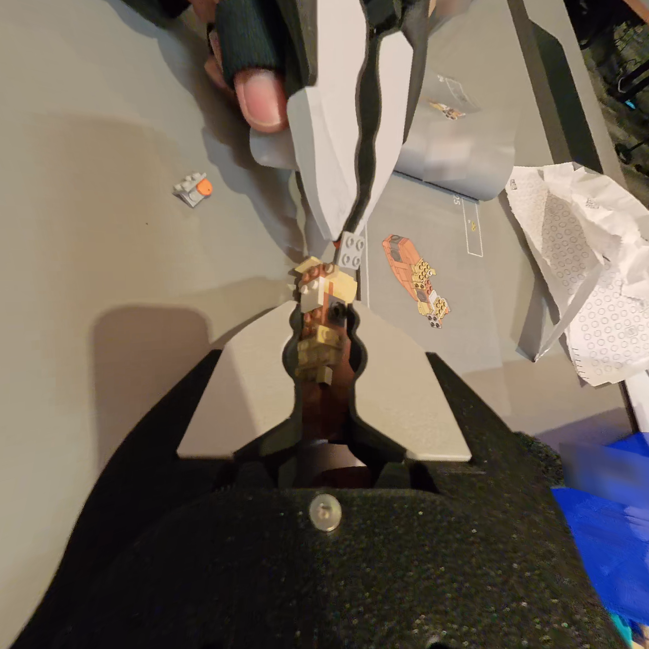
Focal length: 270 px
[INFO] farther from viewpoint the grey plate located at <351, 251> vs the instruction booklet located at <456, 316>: The instruction booklet
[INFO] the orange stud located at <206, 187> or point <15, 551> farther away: The orange stud located at <206, 187>
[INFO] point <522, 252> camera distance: 0.27m
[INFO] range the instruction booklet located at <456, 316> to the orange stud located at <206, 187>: 0.19m
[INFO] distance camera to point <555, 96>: 0.39m
